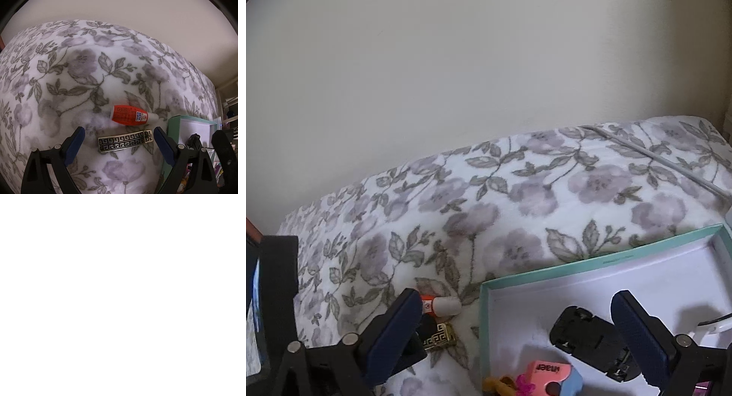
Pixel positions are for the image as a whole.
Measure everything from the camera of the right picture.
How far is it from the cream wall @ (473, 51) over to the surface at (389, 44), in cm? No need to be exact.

Around 14 centimetres.

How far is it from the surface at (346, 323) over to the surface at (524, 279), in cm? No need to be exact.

Around 25 centimetres.

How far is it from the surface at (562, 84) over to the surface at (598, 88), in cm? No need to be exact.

Around 6 centimetres.

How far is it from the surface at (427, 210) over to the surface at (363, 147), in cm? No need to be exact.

Around 26 centimetres.

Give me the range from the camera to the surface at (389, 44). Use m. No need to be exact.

Close to 0.29 metres.

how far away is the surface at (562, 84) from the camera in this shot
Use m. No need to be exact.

Its depth is about 0.31 metres.

